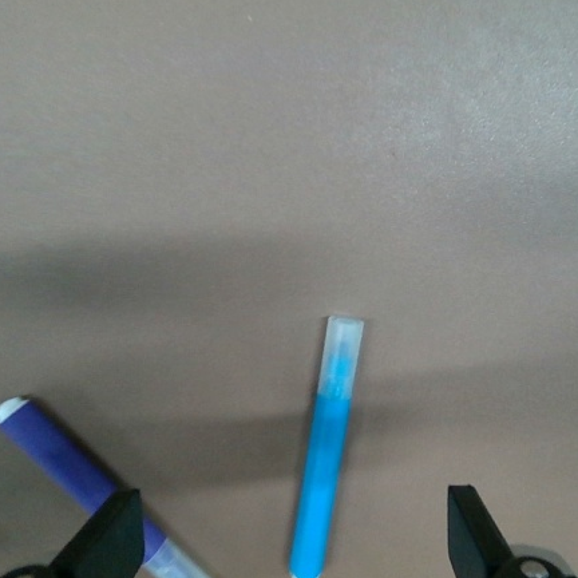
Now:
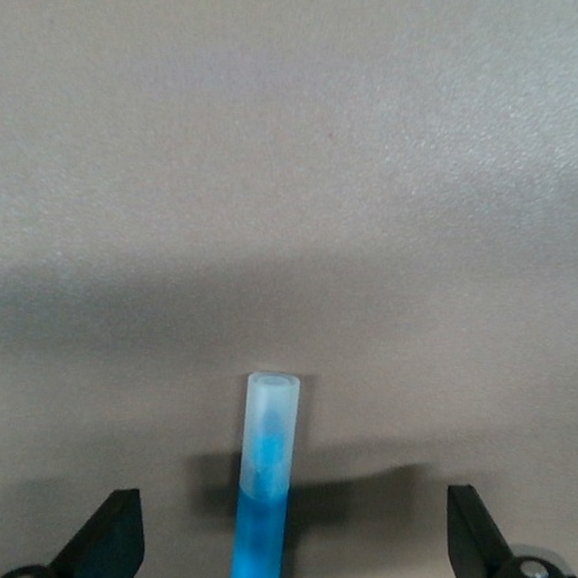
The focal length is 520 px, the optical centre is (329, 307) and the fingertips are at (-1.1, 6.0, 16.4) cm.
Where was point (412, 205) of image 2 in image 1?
[446, 202]
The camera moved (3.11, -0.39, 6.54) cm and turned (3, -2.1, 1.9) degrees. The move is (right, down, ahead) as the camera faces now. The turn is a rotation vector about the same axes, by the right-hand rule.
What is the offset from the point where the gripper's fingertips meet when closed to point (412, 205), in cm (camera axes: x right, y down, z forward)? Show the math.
Match in image 1: (446, 202)
Lens distortion: small
Without the rotation = (446, 202) rotated by (-3, 2.1, -1.9) degrees = (462, 225)
Shift in x = 462 - 412 = 50 px
Pixels from centre = 462 - 329 = 133 px
Depth = (focal length * move right - pixels from centre * move ahead) / shift = (520 * 3.11 - 133 * 6.54) / 50 = (1617.2 - 869.82) / 50 = 747.38 / 50 = 14.9 cm
Right of the camera = (x - centre x) * depth / focal length = (412 - 329) * 14.9 / 520 = 2.4 cm
Down from the camera = (y - centre y) * depth / focal length = (205 - 307) * 14.9 / 520 = -2.9 cm
From the fingertips = (right, down, depth) - fingertips = (2.4, -2.9, 14.9) - (-1.1, 6.0, 16.4) = (3.5, -8.9, -1.5) cm
Is that point where the fingertips would close? no
